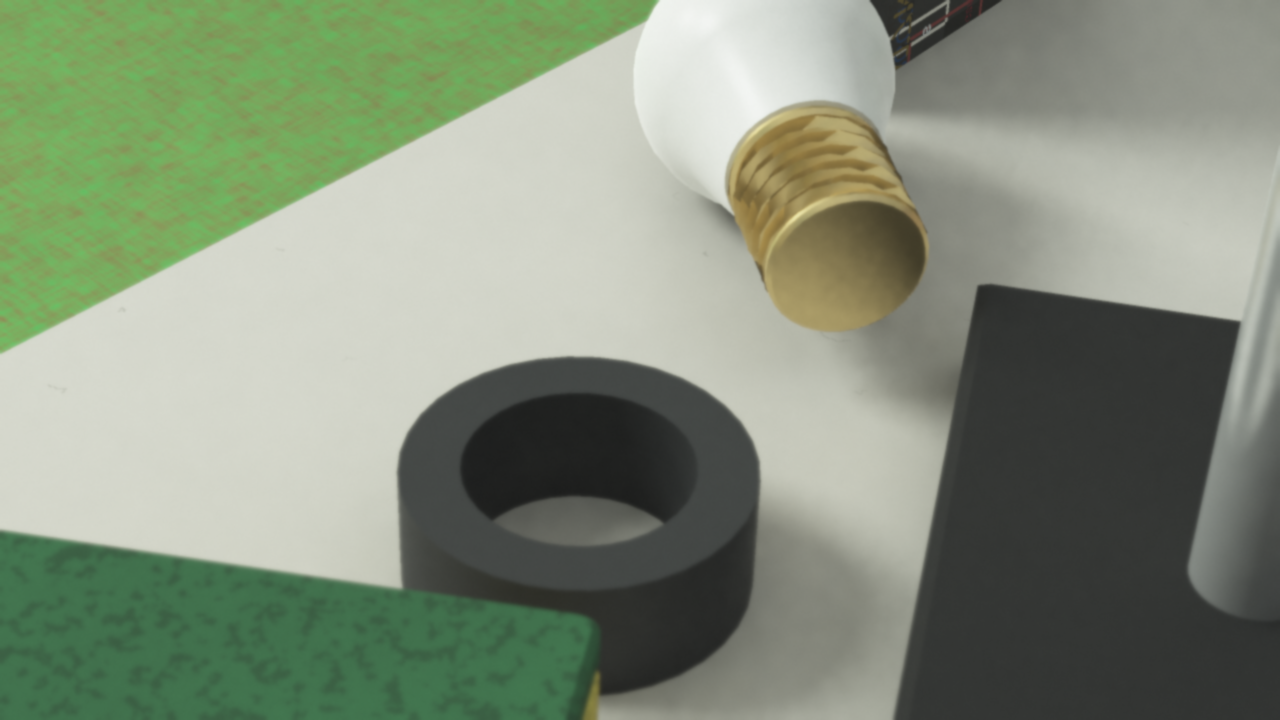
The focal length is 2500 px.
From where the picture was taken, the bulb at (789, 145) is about 37.6 centimeters away.
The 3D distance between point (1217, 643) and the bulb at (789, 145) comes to 10.4 centimeters.
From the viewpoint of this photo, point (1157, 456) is 34.5 centimeters away.
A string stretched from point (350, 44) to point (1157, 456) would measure 155.2 centimeters.
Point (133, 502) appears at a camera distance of 35.6 centimeters.
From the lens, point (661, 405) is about 34.7 centimeters away.
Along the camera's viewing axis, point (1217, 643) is 31.6 centimeters out.
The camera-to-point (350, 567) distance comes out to 34.7 centimeters.
